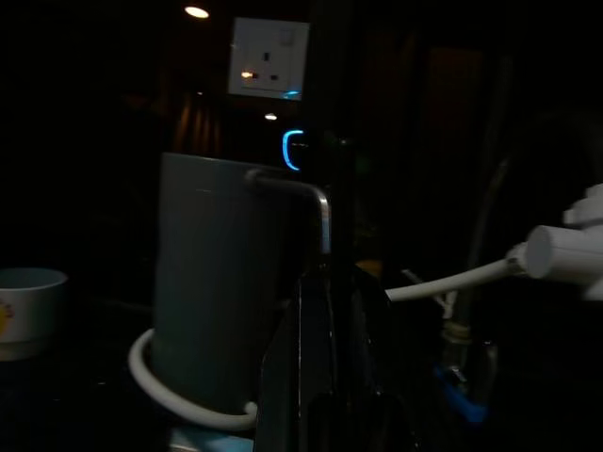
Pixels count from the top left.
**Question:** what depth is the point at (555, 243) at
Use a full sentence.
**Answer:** The distance from the camera to the point at (555, 243) is 8.1in.

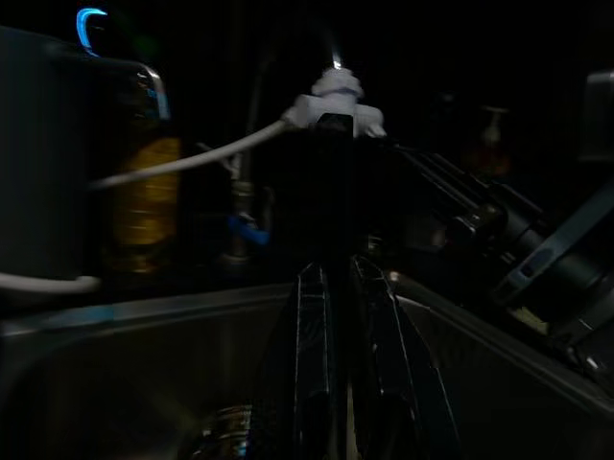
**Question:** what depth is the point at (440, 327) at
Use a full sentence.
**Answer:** The distance from the camera to the point at (440, 327) is 20.2in.

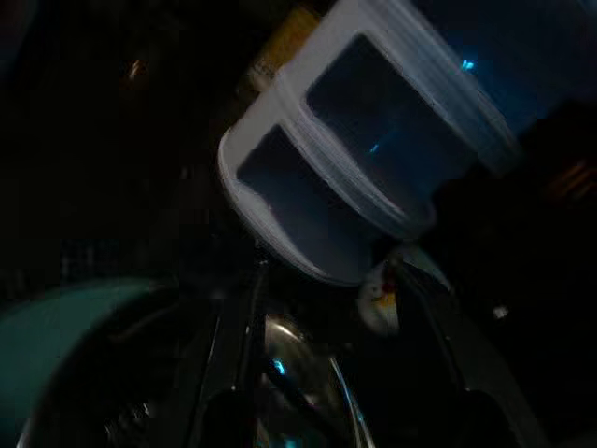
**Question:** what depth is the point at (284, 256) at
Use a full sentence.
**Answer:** The distance from the camera to the point at (284, 256) is 14.6in.

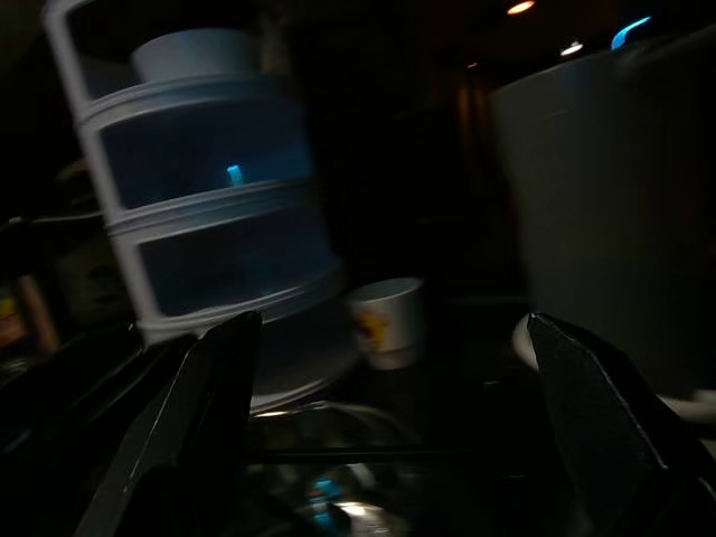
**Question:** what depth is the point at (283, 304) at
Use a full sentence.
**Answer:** The distance from the camera to the point at (283, 304) is 17.4in.

